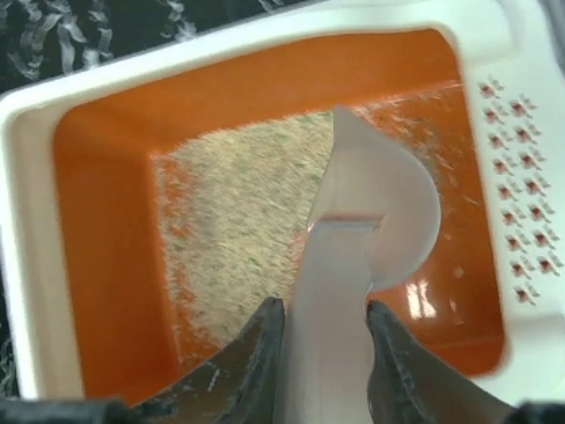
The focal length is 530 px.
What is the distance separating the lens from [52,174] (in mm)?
421

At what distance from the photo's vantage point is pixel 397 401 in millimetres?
78

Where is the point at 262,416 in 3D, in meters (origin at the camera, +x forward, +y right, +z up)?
(0.086, -0.003, -0.034)

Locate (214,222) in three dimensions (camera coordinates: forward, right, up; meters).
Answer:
(0.489, -0.060, -0.010)

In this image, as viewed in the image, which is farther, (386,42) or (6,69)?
(6,69)

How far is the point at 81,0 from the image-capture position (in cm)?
56.7

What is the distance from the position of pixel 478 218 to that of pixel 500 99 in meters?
0.125

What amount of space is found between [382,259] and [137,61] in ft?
0.769

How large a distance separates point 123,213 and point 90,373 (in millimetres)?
142

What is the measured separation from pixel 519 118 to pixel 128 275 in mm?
339

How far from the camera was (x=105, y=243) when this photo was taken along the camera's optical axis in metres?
0.457

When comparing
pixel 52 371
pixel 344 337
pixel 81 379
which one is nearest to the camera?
pixel 344 337

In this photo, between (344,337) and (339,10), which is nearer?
(344,337)

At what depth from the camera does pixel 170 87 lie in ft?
1.346

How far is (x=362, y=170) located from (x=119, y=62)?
22.1 centimetres

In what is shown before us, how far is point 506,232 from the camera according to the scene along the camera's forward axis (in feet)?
1.036

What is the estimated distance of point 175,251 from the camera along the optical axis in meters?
0.503

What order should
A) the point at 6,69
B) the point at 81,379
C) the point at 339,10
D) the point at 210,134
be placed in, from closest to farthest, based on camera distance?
1. the point at 339,10
2. the point at 81,379
3. the point at 210,134
4. the point at 6,69

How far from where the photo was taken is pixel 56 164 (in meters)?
0.427

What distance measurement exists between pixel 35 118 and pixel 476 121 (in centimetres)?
30.0

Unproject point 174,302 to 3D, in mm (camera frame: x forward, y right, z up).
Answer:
(500, -100, -85)

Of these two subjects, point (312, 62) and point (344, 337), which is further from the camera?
point (312, 62)

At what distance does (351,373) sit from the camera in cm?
12.0
